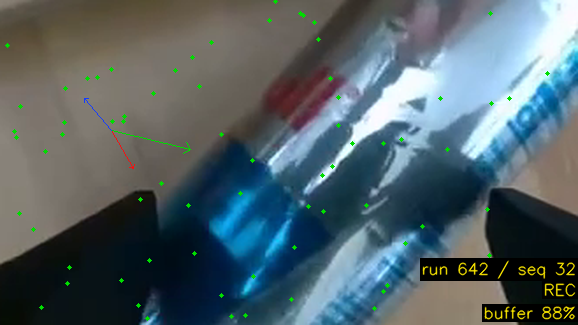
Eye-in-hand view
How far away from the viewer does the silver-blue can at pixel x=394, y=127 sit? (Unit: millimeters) About 103mm
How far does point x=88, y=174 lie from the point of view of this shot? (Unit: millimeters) About 156mm
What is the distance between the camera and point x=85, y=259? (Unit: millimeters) About 77mm
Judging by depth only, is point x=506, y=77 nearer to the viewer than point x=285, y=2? Yes
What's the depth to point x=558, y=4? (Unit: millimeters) About 103mm
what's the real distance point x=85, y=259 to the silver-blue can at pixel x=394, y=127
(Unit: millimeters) About 57mm
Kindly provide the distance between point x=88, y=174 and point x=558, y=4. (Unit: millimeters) About 121mm
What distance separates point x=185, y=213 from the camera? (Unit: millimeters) About 111mm
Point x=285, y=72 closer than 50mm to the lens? No
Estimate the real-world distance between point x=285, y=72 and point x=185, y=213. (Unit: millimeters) About 35mm
